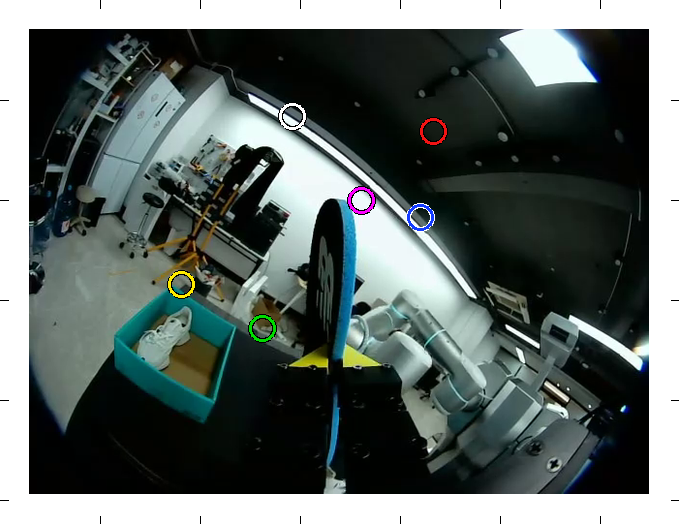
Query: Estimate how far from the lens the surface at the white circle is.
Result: 2.17 m
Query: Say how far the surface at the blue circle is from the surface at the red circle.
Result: 1.46 m
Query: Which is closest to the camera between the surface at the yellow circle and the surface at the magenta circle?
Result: the surface at the yellow circle
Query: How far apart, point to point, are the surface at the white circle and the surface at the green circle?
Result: 2.85 m
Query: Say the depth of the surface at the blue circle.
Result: 3.10 m
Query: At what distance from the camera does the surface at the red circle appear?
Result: 1.95 m
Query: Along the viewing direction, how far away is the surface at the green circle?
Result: 2.43 m
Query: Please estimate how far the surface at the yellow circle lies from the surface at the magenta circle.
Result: 2.88 m
